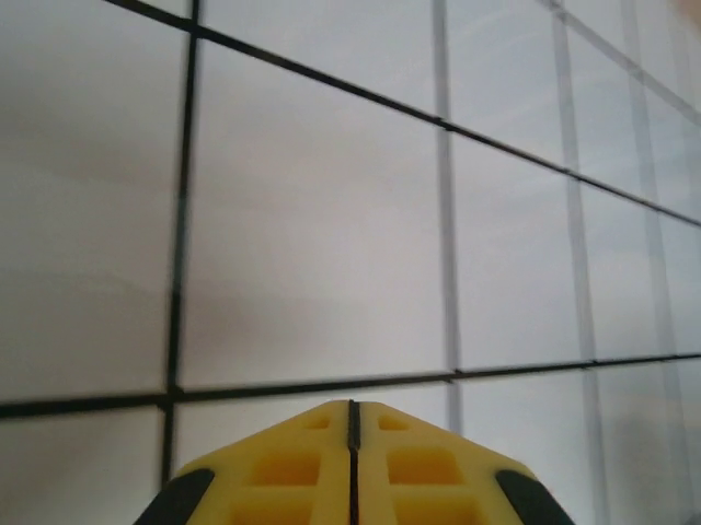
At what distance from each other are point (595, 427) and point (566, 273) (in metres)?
0.076

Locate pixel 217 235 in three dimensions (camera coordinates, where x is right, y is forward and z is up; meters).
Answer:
(-0.035, 0.116, 0.008)

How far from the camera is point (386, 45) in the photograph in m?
0.162

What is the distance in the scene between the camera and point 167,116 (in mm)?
113

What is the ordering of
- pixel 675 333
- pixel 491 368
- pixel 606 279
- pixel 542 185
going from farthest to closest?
pixel 675 333 → pixel 606 279 → pixel 542 185 → pixel 491 368

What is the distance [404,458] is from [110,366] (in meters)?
0.069

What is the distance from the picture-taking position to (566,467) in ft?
0.631

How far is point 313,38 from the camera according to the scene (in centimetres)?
14.3

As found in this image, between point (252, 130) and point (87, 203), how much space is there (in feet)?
0.161

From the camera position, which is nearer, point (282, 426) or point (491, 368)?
point (282, 426)

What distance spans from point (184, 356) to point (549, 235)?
0.175m

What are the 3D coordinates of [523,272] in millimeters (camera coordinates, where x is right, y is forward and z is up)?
(78, 192, -3)

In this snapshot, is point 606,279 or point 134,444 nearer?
point 134,444

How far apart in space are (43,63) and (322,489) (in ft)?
0.358

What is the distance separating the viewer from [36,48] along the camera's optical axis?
9.8 cm

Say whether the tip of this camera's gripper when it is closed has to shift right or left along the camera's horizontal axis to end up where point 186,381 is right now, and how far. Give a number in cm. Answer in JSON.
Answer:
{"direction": "left", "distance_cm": 4.1}

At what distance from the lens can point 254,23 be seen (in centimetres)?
13.1

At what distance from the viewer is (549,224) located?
21.0 cm

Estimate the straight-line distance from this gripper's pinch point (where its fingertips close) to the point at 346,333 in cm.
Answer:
4.4

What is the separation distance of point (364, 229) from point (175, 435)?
0.082 m

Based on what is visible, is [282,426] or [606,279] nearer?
[282,426]

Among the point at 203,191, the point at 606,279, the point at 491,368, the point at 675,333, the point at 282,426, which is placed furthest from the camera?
the point at 675,333

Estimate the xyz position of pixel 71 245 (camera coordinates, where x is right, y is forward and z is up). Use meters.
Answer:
(-0.062, 0.097, 0.004)

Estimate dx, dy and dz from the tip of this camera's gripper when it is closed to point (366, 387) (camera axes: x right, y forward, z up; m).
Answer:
(0.004, 0.043, -0.005)

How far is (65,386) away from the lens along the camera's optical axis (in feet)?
0.304

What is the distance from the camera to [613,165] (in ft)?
0.854

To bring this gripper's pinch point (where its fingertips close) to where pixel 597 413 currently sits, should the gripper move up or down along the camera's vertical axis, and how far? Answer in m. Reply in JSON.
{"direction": "down", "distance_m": 0.040}
